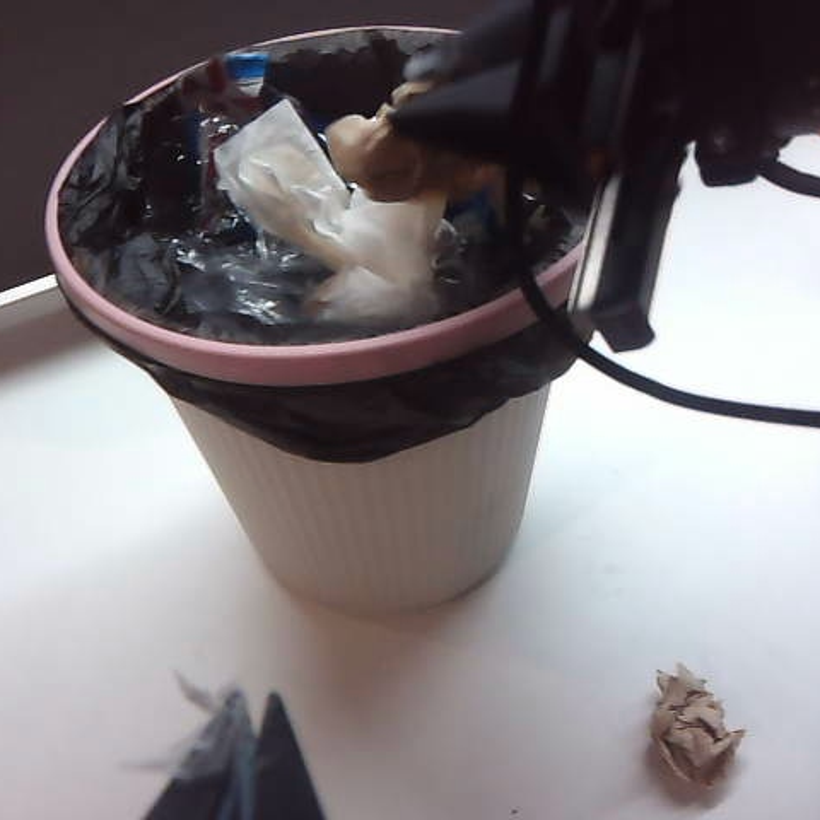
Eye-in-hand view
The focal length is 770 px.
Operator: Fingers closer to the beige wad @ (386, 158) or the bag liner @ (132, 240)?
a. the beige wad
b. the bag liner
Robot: a.
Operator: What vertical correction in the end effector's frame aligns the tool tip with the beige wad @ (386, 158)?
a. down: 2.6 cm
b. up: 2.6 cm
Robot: b.
